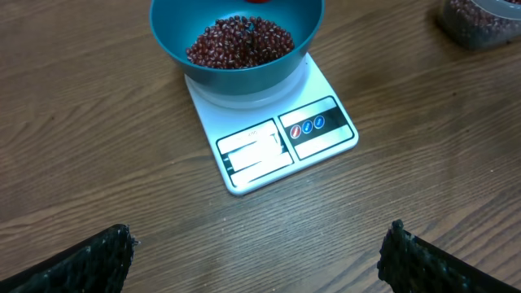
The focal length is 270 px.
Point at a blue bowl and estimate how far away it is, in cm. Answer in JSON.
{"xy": [180, 17], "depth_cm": 28.9}
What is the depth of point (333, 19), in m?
0.38
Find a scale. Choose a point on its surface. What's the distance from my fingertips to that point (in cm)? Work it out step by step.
Where the fingertips would meet: at (259, 240), depth ~ 9.5 cm
Scale: at (279, 129), depth ~ 28.8 cm
Ahead = object depth - fingertip depth = 28.8 - 9.5 = 19.3 cm
Right of the fingertips ~ 2.0 cm
Down from the fingertips ~ -5.4 cm
Straight-line distance = sqrt(ahead**2 + right**2 + down**2) = sqrt(19.3**2 + 2.0**2 + (-5.4)**2) = 20.1 cm
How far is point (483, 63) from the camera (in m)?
0.34
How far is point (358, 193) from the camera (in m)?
0.28
